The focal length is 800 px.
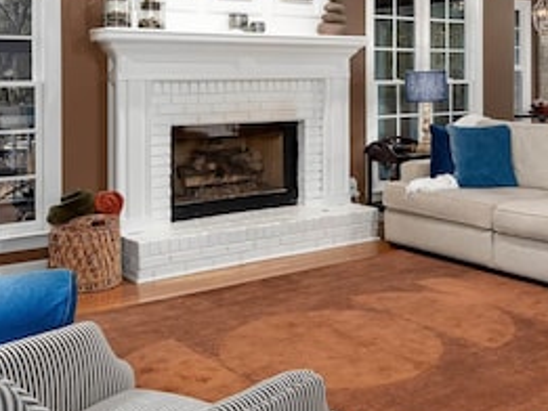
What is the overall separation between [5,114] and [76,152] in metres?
0.47

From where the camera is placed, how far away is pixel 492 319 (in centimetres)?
407

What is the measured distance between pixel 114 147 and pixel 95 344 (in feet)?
11.1

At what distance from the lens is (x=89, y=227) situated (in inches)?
200

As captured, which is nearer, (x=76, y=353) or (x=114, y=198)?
(x=76, y=353)

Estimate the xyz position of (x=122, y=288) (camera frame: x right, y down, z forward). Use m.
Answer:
(-0.88, 0.48, 5.17)

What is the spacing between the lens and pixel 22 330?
246 cm

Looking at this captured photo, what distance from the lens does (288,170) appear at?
6.42 meters

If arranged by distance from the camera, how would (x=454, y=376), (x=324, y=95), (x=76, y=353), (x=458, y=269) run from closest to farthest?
(x=76, y=353)
(x=454, y=376)
(x=458, y=269)
(x=324, y=95)

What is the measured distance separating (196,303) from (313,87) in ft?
7.29

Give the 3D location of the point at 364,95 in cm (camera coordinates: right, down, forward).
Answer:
(75, -92, 660)

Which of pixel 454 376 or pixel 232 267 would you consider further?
pixel 232 267

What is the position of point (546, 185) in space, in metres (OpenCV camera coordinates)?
(1.84, -0.12, 5.21)

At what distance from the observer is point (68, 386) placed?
2142 mm

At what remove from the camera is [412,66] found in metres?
6.89

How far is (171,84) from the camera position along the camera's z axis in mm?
5638

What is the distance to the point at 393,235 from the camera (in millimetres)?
5828

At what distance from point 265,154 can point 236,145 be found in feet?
0.86

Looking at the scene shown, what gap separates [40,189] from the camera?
5397 millimetres

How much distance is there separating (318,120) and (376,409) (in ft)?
11.4

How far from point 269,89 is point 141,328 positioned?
2.33 metres

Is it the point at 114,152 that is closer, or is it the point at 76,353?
the point at 76,353

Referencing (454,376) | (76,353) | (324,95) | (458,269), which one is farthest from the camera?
(324,95)
